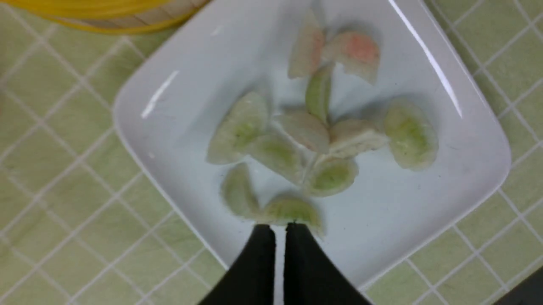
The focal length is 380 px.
**The dumpling near (244, 124) — how wide is it in reality? A rough figure will do.**
1 inch

**Measure longest side of the dumpling near (244, 124). A rough figure will do.**
2 inches

**Give an estimate of the distance between the plate near (221, 59) and the dumpling near (244, 124). A rough figure will do.**
2 inches

